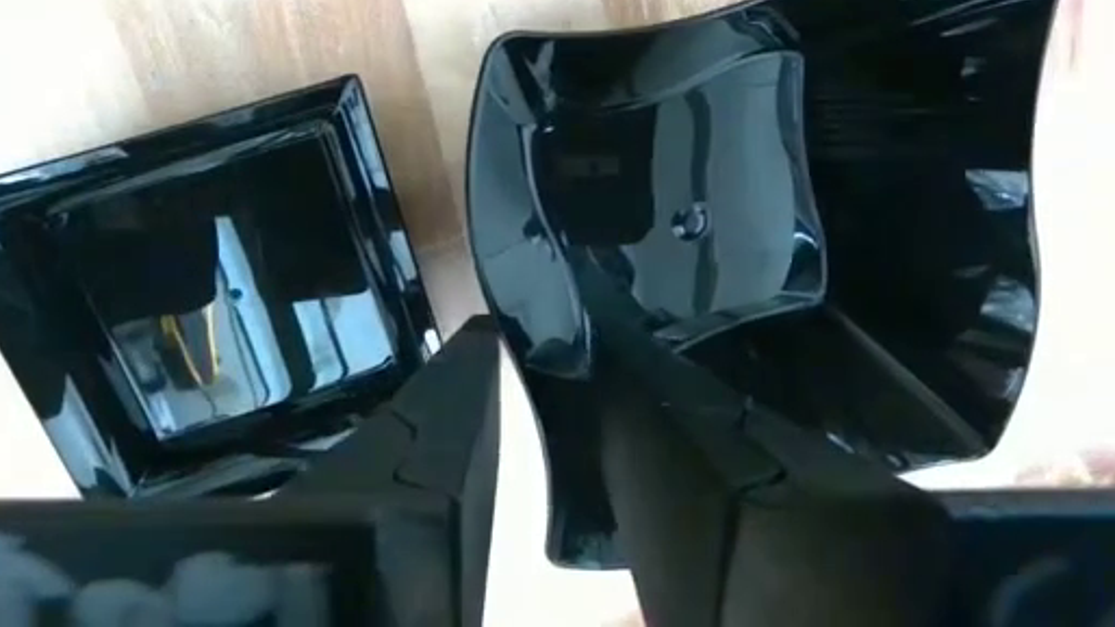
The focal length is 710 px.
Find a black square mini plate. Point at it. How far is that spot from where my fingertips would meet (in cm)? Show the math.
Where the fingertips would meet: pixel (563, 354), depth ≈ 10.9 cm
Black square mini plate: pixel (181, 261), depth ≈ 11.7 cm
Ahead = object depth - fingertip depth = 11.7 - 10.9 = 0.8 cm
Right of the fingertips ≈ -6.2 cm
Down from the fingertips ≈ -1.4 cm
Total distance = √(ahead² + right² + down²) = √(0.8² + (-6.2)² + (-1.4)²) = 6.4 cm
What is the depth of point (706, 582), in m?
0.070
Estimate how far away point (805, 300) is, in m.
0.129
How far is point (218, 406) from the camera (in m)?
0.126
